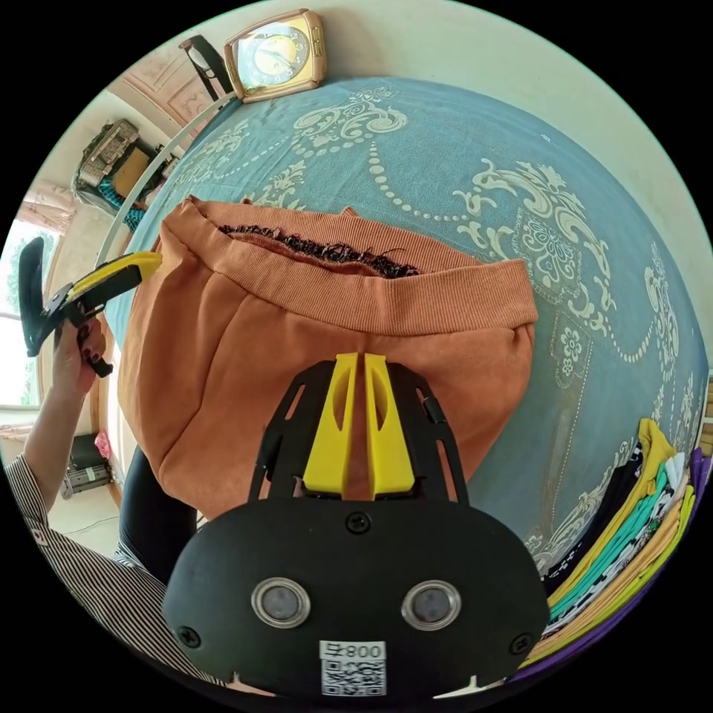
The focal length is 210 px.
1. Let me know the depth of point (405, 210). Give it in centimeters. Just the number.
24.0
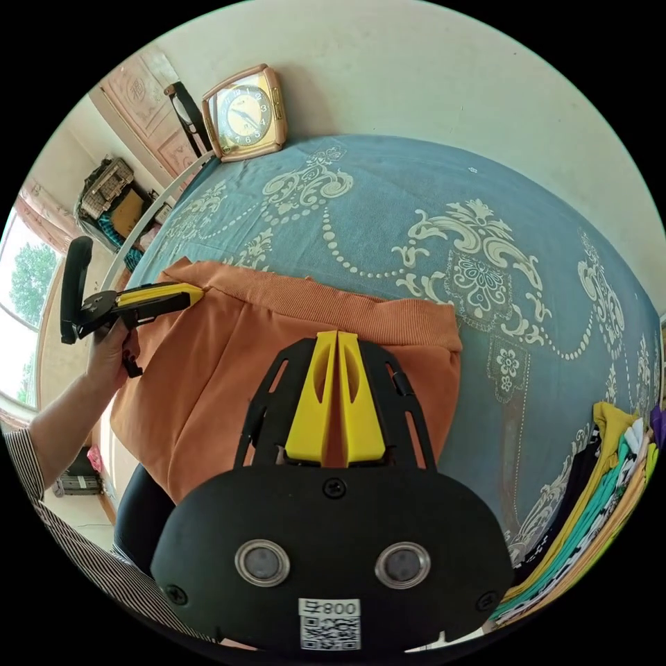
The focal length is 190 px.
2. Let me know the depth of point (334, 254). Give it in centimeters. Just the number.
34.0
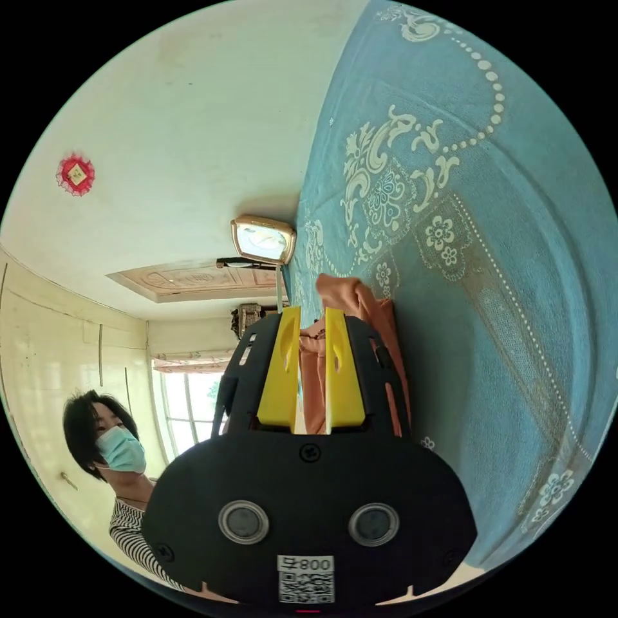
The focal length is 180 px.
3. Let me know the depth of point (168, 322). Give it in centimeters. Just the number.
332.7
